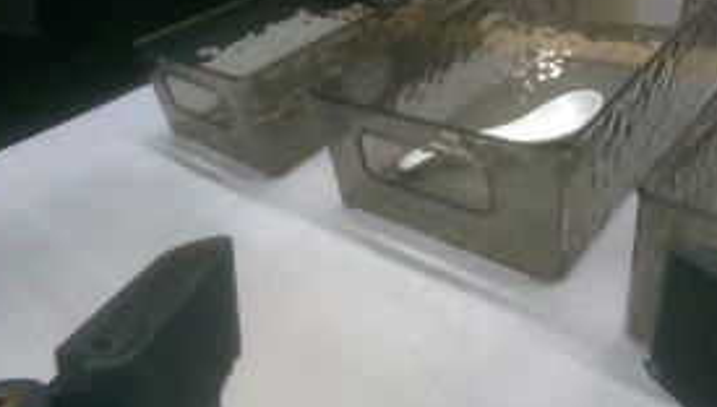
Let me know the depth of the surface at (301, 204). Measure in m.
0.370 m.
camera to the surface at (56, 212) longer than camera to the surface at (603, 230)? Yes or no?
Yes.
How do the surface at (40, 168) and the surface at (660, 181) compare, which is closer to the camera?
The surface at (660, 181).
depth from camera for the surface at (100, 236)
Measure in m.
0.385 m.
